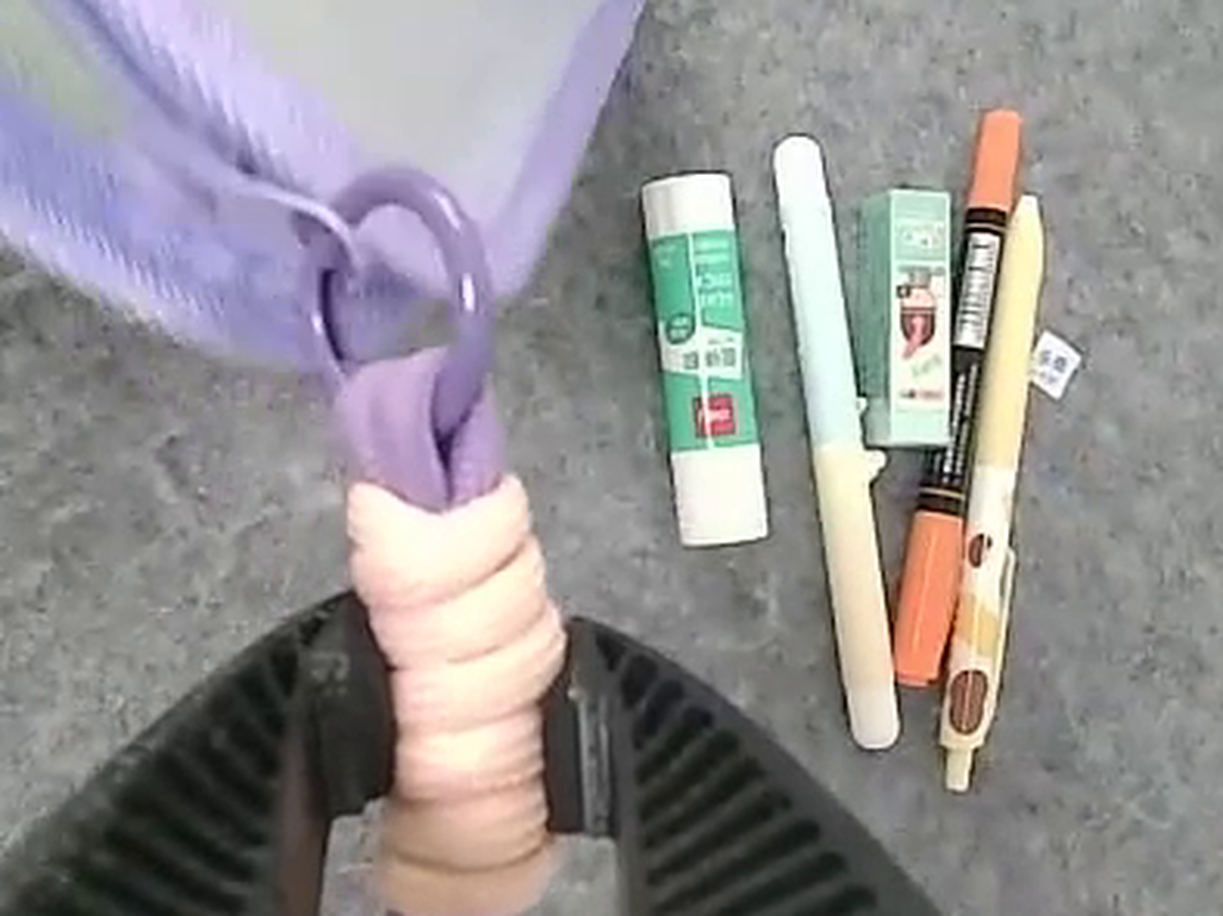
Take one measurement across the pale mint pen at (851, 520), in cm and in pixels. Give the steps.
Physical size ≈ 14.2 cm
Endpoints: (801, 139), (881, 748)
Size in pixels = √((881 − 801)² + (748 − 139)²) = 614 px
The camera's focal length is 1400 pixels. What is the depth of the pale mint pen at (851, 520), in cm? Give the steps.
Depth = focal length × physical size ÷ size in pixels = 1400 × 14.2 ÷ 614 = 32.4 cm
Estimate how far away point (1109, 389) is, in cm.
35.6
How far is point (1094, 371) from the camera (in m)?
0.355
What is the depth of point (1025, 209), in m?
0.342
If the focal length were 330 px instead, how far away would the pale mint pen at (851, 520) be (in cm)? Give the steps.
Depth = focal length × physical size ÷ size in pixels = 330 × 14.2 ÷ 614 = 7.6 cm
